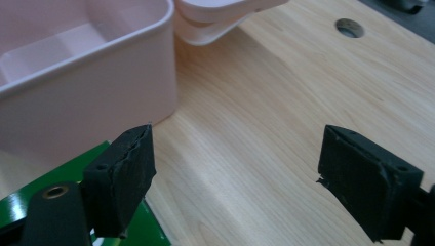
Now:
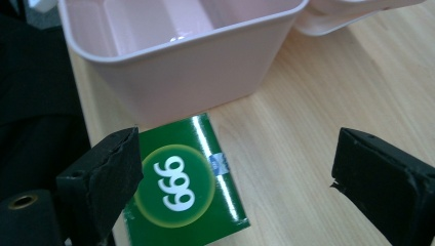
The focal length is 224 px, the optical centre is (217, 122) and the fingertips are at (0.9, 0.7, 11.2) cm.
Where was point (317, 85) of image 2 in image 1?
[234, 90]
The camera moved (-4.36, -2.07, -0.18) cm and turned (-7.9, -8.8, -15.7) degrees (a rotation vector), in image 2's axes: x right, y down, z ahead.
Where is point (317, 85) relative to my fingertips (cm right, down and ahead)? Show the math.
Same point in image 1: (234, 90)
Lens distortion: small
Without the rotation = (234, 90) rotated by (7.9, 8.8, 15.7) degrees = (283, 68)
Disparity in x = 283 - 317 = -34 px
Pixels from centre = 283 - 217 = 66 px
Depth = (focal length * move right - pixels from centre * move ahead) / disparity = (224 * (-4.36) - 66 * (-0.18)) / (-34) = (-976.64 - (-11.88)) / (-34) = -964.76 / (-34) = 28.4 cm
Right of the camera: about 12.8 cm
Down from the camera: about -4.8 cm
From the fingertips = (right, down, depth) - fingertips = (12.8, -4.8, 28.4) - (0.9, 0.7, 11.2) = (11.9, -5.5, 17.2) cm
Between the fingers? no
